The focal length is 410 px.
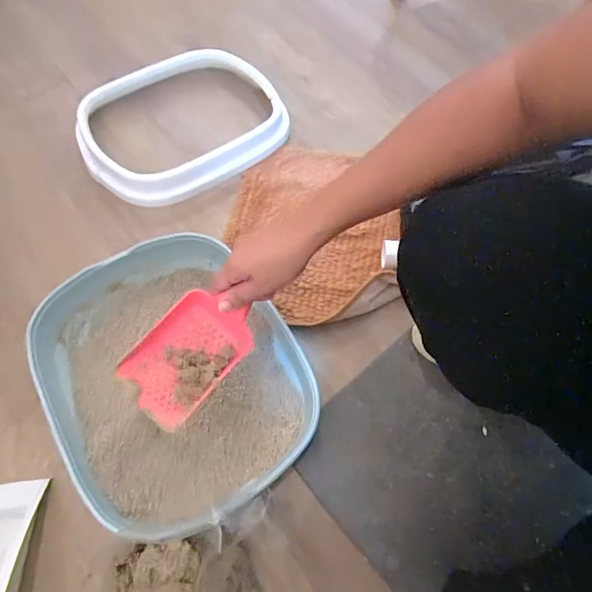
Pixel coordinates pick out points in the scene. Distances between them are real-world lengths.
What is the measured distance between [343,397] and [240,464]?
169 mm

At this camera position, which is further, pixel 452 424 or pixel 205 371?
pixel 452 424

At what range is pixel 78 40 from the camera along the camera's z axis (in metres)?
0.940

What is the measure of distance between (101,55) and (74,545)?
997 millimetres

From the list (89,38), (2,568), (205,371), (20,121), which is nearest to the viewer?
(205,371)

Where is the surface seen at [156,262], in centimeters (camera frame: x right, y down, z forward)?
(-22.1, -5.3, 65.7)

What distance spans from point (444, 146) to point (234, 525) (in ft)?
1.406

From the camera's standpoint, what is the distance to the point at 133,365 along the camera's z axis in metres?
0.430

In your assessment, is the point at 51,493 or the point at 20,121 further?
the point at 20,121

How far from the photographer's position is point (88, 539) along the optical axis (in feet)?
1.646

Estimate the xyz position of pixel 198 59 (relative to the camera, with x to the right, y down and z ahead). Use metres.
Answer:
(-0.206, -0.502, 0.879)

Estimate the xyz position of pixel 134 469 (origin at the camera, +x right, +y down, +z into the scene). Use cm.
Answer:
(-20.8, 22.3, 53.3)

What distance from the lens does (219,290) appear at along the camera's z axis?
1.387 feet

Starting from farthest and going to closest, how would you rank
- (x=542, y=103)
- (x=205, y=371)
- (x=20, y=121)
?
(x=20, y=121) > (x=205, y=371) > (x=542, y=103)

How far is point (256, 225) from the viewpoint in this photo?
2.421ft

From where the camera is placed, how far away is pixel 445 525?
534 mm

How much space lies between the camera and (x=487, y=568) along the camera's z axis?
501mm

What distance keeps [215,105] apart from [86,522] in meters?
0.783

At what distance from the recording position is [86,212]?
0.778 metres

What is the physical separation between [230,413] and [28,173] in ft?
2.116

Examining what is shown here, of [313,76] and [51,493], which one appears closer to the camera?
[51,493]

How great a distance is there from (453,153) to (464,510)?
1.500ft

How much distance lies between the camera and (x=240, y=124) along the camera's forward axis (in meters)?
0.883
